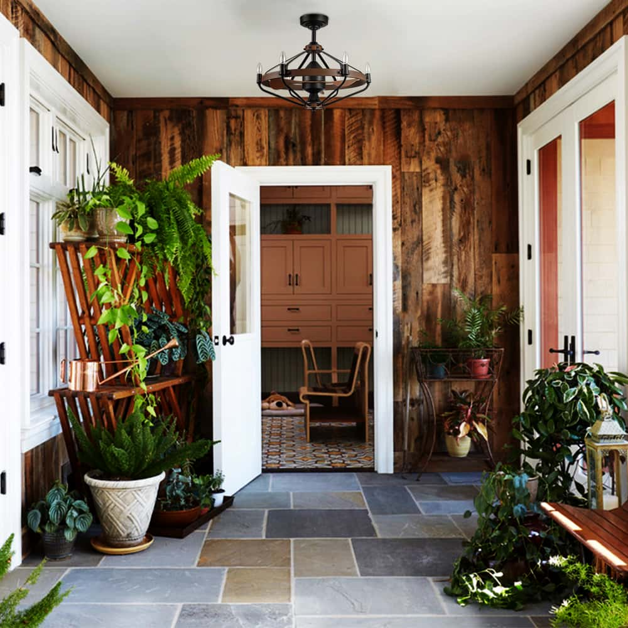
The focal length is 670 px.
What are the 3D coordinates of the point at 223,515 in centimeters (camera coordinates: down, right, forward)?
(115, -52, 382)

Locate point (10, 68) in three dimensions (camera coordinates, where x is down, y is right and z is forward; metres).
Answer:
(-1.10, -1.36, 3.00)

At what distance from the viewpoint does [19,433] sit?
10.1ft

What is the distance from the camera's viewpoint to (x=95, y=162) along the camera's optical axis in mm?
4406

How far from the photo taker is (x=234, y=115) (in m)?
4.72

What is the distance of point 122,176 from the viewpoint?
12.5 ft

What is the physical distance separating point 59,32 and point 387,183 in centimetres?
229

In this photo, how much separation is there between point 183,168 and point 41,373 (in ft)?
4.60

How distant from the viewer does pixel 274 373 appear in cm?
851

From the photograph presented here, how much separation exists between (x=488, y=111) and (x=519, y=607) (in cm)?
344

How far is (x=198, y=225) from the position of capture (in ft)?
12.9

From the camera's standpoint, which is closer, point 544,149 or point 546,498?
point 546,498

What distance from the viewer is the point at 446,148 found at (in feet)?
15.7

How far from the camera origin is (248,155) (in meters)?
4.72

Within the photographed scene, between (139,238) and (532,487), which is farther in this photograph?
(139,238)

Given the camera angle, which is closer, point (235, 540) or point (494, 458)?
point (235, 540)

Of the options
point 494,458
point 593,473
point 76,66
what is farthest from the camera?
point 494,458

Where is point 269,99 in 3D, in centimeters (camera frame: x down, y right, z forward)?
(-150, -31, 467)

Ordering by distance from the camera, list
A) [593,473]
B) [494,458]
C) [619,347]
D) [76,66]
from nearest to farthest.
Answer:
[593,473] < [619,347] < [76,66] < [494,458]

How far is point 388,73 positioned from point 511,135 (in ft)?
3.62

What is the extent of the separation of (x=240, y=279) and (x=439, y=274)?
4.68 feet

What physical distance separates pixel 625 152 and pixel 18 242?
284 centimetres

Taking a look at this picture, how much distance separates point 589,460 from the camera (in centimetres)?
271
